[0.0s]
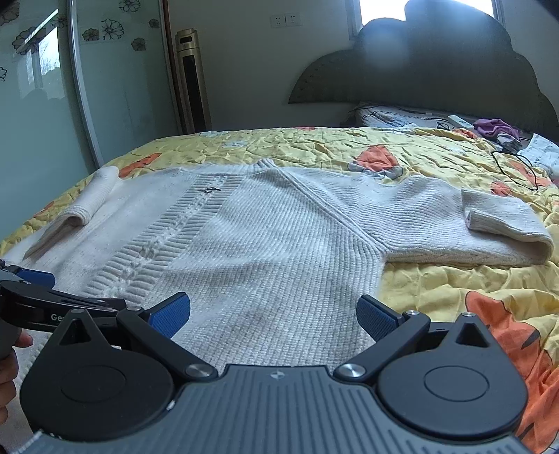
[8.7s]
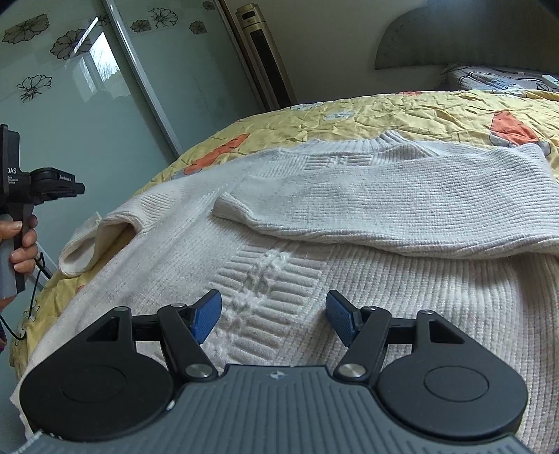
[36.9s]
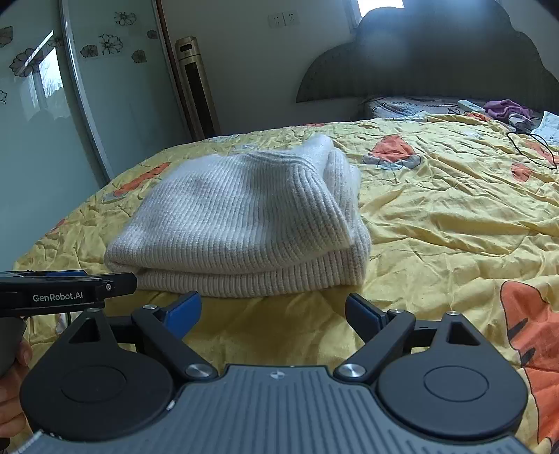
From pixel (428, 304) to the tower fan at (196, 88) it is 148 cm.
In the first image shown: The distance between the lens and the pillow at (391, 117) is 88 cm.
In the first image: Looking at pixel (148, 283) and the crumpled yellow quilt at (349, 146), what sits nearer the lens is pixel (148, 283).
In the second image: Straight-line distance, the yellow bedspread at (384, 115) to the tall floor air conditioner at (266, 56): 100 cm.
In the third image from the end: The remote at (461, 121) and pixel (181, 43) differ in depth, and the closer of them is the remote at (461, 121).
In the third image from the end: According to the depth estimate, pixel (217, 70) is 132 cm from the camera.
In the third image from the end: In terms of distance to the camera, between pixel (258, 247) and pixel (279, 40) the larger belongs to pixel (279, 40).
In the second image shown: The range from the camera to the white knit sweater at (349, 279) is 17 cm.
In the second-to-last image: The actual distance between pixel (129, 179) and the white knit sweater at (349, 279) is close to 95 cm.
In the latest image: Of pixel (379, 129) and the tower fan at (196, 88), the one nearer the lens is pixel (379, 129).
